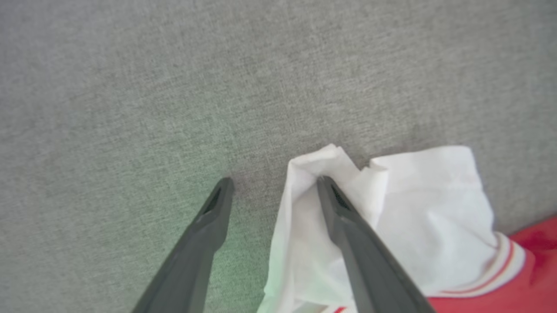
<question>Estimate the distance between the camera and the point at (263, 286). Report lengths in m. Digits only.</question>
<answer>0.124</answer>
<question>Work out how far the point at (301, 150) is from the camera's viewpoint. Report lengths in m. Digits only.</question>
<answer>0.110</answer>
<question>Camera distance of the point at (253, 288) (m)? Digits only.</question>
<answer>0.124</answer>
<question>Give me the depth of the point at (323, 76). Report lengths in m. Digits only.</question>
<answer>0.104</answer>
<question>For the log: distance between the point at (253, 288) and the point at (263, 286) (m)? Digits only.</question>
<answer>0.005</answer>
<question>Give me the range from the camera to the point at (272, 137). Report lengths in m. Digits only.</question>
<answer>0.109</answer>
